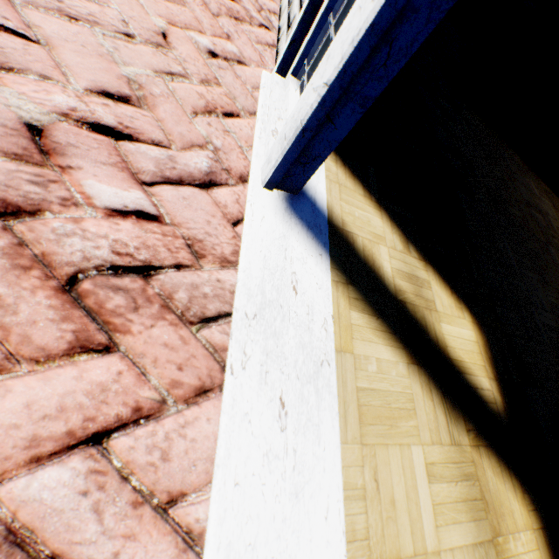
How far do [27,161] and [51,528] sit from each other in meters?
0.86

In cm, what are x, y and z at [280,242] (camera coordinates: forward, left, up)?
(93, 0, 12)

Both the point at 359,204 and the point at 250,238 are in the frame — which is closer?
the point at 250,238

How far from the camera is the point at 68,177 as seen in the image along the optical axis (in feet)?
2.59

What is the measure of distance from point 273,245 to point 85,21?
110cm

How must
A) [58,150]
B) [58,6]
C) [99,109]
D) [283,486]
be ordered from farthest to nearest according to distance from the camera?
[58,6] > [99,109] > [58,150] > [283,486]

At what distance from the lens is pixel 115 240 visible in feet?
2.59

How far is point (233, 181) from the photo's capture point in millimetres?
1098

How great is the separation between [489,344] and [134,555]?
59.2 inches

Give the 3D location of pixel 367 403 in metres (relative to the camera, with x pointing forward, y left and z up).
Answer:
(0.85, -0.27, -0.38)

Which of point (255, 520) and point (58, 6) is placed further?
point (58, 6)

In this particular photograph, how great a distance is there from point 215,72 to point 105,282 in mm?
1132

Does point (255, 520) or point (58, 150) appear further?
point (58, 150)

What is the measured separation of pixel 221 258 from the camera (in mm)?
937

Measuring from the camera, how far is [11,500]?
0.52m

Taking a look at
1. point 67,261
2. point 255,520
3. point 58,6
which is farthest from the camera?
point 58,6

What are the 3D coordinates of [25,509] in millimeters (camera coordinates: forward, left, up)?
(522, 474, -430)

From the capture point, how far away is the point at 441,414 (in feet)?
3.21

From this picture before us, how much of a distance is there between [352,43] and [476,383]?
4.15ft

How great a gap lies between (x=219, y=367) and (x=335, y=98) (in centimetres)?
79

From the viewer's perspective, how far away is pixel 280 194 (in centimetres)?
103

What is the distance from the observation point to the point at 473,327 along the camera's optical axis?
4.29 ft

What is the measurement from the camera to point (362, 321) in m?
0.98
